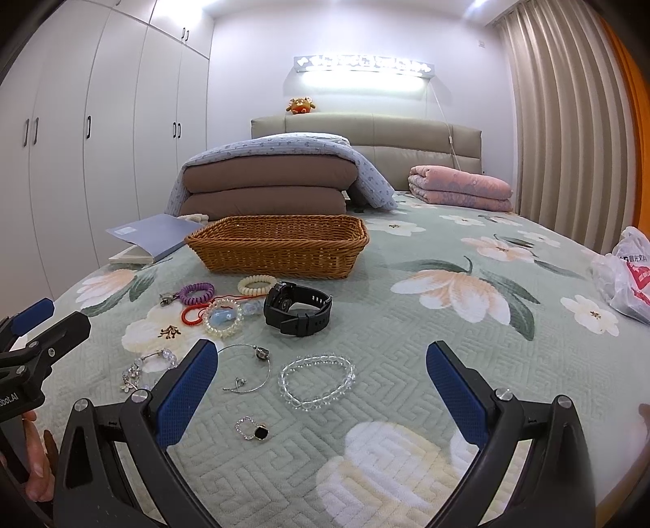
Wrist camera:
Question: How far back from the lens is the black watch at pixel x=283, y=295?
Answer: Roughly 26.4 cm.

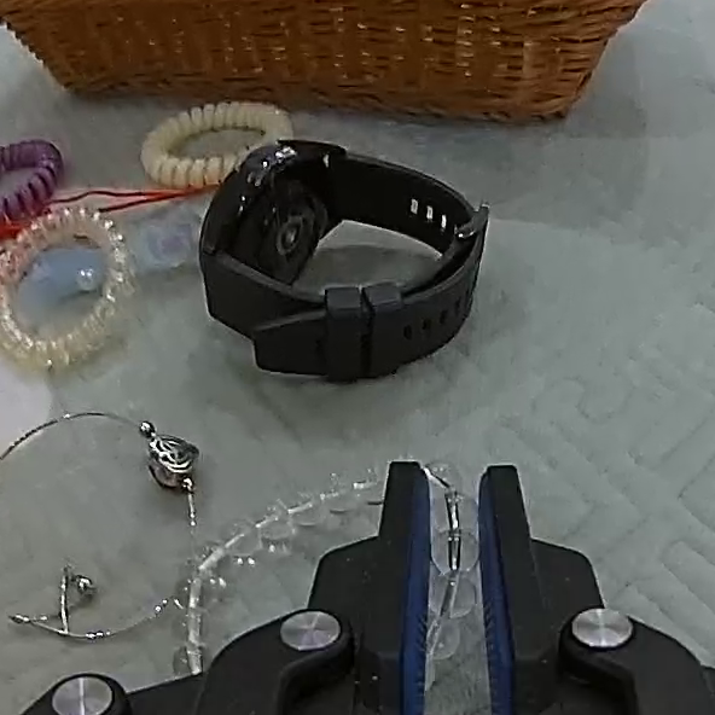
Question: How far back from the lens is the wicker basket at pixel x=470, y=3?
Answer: Roughly 22.7 cm.

